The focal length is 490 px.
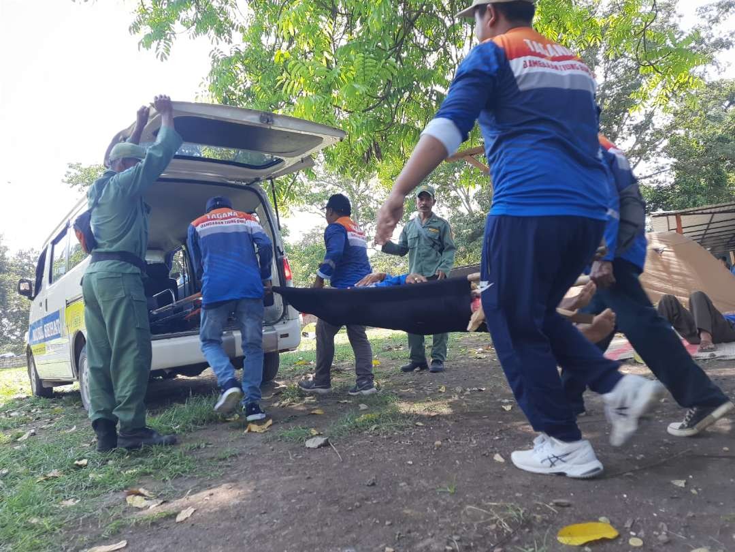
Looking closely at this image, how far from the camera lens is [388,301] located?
10.5 feet

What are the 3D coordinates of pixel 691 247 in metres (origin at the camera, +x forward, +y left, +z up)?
(7.64, -5.03, 0.44)

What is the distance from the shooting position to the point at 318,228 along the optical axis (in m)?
35.9

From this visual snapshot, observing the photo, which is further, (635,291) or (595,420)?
(595,420)

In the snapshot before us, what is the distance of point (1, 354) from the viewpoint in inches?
1054

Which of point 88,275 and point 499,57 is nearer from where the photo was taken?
point 499,57

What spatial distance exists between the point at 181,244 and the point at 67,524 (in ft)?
15.2

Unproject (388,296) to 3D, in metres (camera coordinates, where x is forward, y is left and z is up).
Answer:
(3.18, -0.14, -0.13)

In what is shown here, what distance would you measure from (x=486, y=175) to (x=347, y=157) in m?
1.93

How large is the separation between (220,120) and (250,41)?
9.65 ft

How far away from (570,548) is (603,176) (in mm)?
1435

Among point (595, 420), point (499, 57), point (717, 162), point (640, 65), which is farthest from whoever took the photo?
point (717, 162)

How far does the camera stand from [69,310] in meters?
4.46

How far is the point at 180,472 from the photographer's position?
266 centimetres

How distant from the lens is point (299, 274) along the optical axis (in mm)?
24422

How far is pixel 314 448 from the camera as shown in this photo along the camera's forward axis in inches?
113

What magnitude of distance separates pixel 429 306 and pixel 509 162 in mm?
1302

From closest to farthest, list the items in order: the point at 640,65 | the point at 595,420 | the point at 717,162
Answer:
the point at 595,420
the point at 640,65
the point at 717,162

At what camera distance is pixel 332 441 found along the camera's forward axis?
9.77 feet

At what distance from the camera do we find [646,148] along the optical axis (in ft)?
61.1

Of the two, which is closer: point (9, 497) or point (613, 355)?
point (9, 497)

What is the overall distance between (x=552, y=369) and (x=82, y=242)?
3062 millimetres

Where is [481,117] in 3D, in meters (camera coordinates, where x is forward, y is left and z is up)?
(2.10, -0.49, 0.67)
